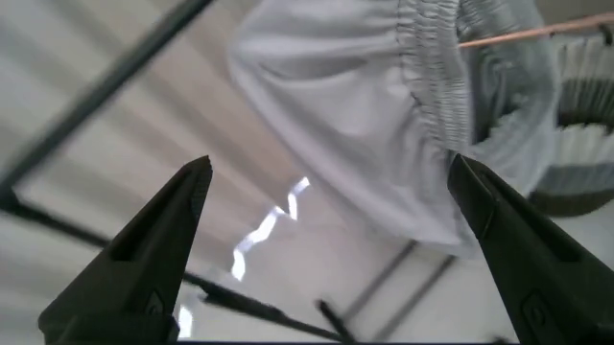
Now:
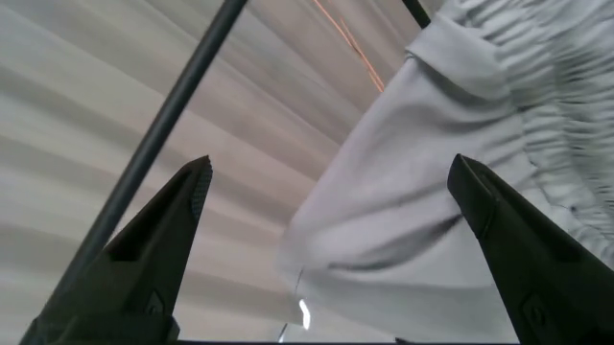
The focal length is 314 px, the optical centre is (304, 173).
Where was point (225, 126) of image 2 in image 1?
[212, 66]
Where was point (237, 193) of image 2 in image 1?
[206, 135]
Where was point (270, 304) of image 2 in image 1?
[210, 250]
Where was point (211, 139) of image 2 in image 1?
[194, 74]
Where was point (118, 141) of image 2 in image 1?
[97, 46]
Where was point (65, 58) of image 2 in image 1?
out of view
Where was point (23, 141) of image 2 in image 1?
out of view
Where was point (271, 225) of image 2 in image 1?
[230, 176]
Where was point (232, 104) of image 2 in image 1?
[224, 46]
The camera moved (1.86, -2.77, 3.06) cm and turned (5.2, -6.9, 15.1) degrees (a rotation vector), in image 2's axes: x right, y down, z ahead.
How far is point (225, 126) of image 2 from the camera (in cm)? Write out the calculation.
In image 1: (212, 66)
Lens distortion: small
Corrected for the turn = (212, 66) rotated by (-5.2, 6.9, -15.1) degrees = (234, 121)
Disparity in x = 234 - 225 = 9 px, too small to triangulate
Depth by eye: about 110.4 cm
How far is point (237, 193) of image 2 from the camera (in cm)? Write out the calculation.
In image 1: (206, 135)
Lens distortion: small
Corrected for the turn = (206, 135) rotated by (-5.2, 6.9, -15.1) degrees = (243, 185)
Disparity in y = 185 - 193 = -8 px, too small to triangulate
Depth by eye: about 119.8 cm
